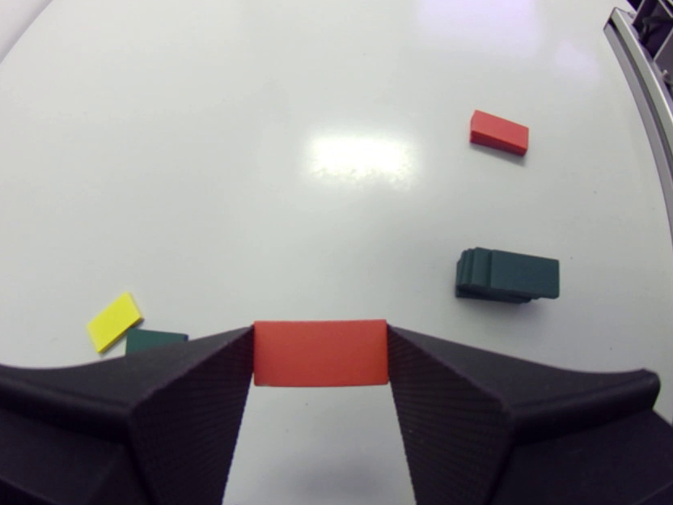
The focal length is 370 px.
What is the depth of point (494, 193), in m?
0.22
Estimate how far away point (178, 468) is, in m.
0.06
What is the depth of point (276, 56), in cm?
28.0
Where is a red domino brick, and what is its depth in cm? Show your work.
Location: (321, 353)
Opposite edges: (320, 320), (320, 387)
Size in the image = 387 − 320 = 67 px
Real size ≈ 2.7 cm
Depth = focal length × real size / size in the image = 370 × 2.7 / 67 = 14.9 cm
